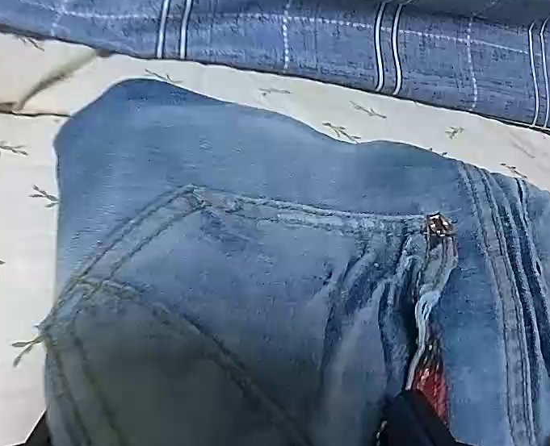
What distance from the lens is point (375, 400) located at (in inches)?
4.56

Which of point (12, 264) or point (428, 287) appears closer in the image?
point (428, 287)

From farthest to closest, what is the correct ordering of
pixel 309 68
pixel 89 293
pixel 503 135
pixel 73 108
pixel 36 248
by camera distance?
pixel 503 135, pixel 309 68, pixel 73 108, pixel 36 248, pixel 89 293

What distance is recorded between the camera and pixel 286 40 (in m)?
0.328

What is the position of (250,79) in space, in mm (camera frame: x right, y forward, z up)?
(-15, 316, 94)

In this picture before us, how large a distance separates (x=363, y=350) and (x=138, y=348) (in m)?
0.057

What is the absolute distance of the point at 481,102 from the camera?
0.372 metres

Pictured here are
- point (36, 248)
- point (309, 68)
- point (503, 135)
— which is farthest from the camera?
point (503, 135)

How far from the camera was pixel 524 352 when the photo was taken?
147 millimetres

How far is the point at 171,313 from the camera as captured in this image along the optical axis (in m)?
0.118

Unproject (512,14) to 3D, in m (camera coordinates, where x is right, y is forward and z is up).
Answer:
(0.204, 0.363, 0.180)

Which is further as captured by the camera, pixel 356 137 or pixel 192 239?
pixel 356 137

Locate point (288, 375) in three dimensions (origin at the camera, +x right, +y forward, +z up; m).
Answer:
(0.004, 0.114, -0.036)

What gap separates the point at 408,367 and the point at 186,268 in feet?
0.213

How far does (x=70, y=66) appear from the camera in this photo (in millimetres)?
280

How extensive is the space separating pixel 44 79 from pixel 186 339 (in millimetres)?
223

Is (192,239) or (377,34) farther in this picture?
(377,34)

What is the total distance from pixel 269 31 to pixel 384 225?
0.714ft

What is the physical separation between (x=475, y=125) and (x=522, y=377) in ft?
0.884

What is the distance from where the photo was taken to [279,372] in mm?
114

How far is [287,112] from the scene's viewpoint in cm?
29.9

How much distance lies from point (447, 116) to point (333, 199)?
0.802 feet

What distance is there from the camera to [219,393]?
107mm
